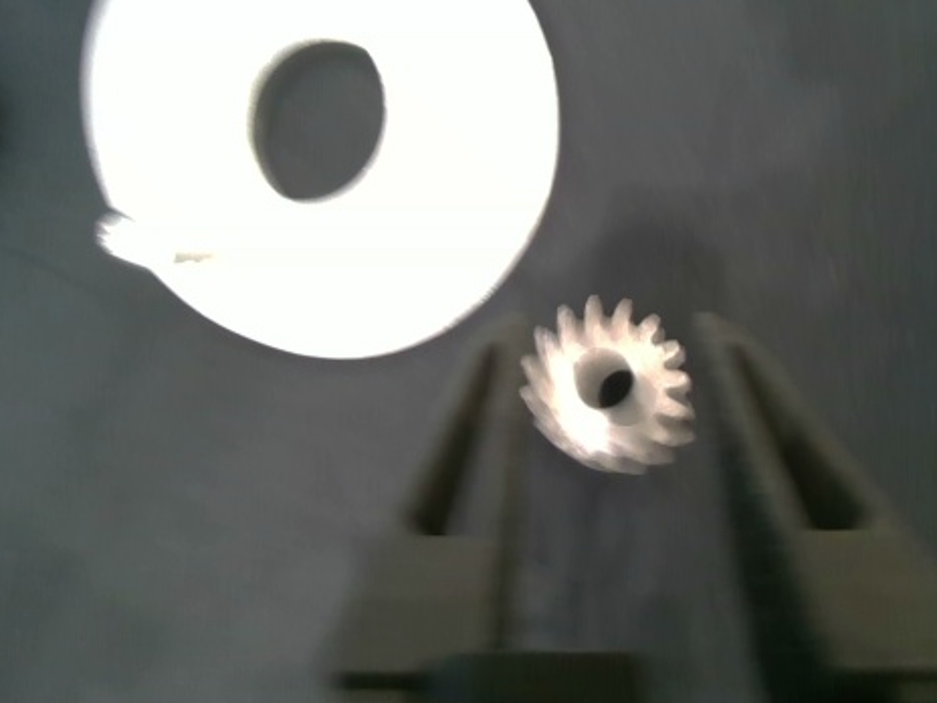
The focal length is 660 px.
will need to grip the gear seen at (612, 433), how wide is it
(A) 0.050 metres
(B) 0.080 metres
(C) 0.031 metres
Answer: C
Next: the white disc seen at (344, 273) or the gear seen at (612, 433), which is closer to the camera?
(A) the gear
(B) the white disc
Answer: A
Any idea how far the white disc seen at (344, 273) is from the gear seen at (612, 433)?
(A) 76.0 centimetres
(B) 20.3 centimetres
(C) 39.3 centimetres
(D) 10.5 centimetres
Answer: D
